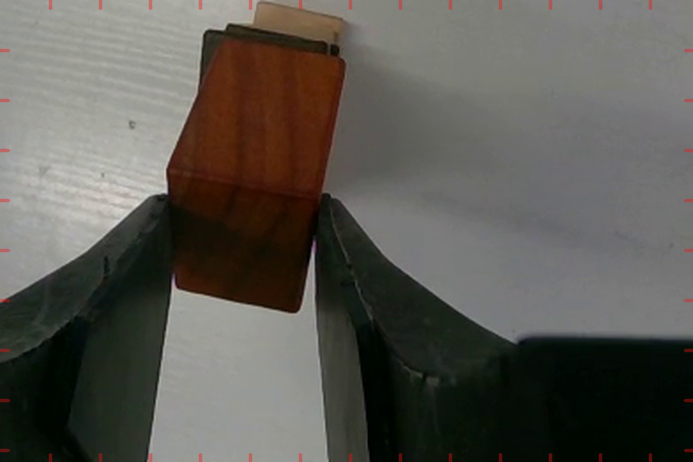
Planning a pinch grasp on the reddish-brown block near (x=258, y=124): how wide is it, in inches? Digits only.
1.2

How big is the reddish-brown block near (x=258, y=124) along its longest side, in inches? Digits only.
2.2

